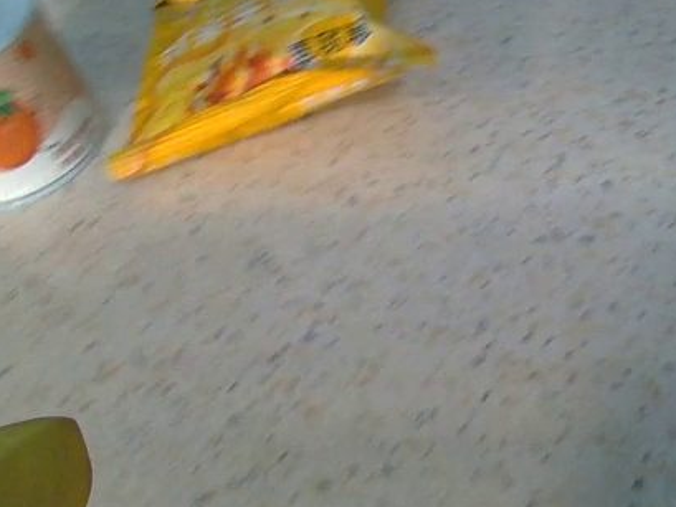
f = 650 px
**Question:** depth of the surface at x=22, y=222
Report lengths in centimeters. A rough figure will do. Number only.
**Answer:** 27

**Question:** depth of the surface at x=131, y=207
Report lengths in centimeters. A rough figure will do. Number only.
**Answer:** 26

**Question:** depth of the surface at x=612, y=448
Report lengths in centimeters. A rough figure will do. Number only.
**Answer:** 16

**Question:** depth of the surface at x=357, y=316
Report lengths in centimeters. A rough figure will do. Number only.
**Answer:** 21

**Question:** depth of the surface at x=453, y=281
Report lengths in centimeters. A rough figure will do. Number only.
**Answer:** 21

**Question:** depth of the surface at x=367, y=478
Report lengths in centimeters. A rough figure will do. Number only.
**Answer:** 17

